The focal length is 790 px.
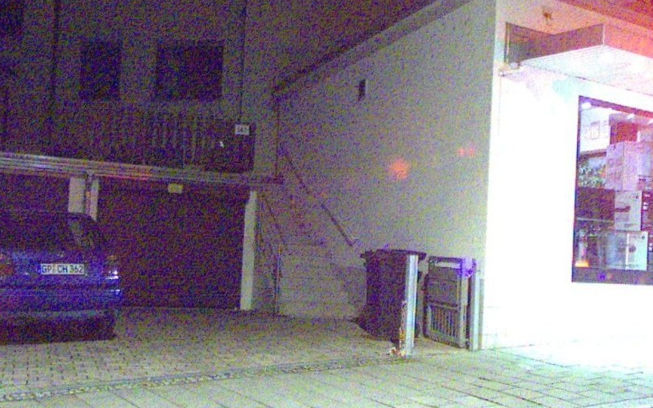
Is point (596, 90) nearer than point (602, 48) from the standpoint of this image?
No

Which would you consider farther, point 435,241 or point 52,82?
point 52,82

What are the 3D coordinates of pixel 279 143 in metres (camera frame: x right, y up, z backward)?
(-1.00, 1.20, -16.38)

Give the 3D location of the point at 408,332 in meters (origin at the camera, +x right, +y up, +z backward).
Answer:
(0.84, -1.32, -8.57)

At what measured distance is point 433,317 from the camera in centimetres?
997

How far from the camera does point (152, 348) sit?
782cm

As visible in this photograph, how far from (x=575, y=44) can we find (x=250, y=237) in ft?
21.9

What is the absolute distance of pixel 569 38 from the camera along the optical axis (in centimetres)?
868

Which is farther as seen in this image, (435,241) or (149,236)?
(149,236)

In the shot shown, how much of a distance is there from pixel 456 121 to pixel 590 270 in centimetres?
256

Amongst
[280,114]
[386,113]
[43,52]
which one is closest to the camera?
[386,113]

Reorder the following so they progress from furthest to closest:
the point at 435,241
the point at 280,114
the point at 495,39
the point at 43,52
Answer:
the point at 43,52
the point at 280,114
the point at 435,241
the point at 495,39

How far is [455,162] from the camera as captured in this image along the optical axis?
978cm

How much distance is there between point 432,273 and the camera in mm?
9760

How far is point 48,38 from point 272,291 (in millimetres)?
10233

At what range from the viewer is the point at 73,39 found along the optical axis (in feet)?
61.4

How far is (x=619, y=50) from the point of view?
9.02 m

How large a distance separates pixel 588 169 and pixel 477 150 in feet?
13.3

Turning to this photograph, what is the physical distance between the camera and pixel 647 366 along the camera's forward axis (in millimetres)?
8369

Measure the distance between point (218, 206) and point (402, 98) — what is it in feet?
13.0

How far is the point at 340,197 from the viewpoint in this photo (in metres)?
13.1

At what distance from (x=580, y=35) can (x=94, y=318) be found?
596 cm

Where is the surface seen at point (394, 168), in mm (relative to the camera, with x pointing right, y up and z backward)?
(928, 475, -11295)
